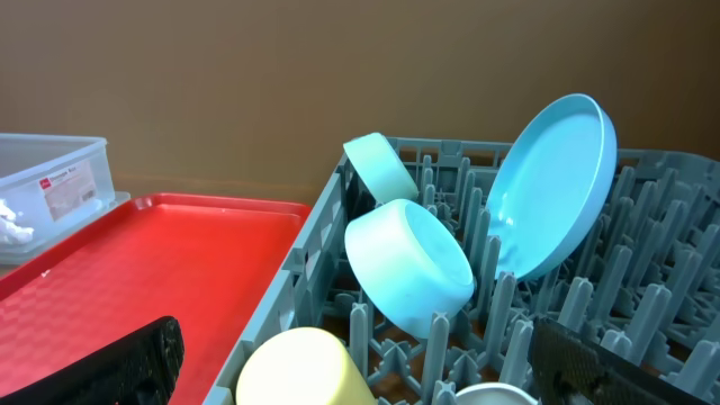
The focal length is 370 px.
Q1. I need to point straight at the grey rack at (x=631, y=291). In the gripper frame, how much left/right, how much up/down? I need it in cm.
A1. right 27.7cm, down 16.4cm

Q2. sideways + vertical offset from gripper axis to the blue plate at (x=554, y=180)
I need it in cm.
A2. right 19.3cm, down 5.8cm

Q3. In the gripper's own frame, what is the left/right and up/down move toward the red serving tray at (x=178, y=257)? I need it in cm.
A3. left 22.0cm, down 17.5cm

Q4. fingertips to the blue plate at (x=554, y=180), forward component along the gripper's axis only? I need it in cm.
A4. 26.4cm

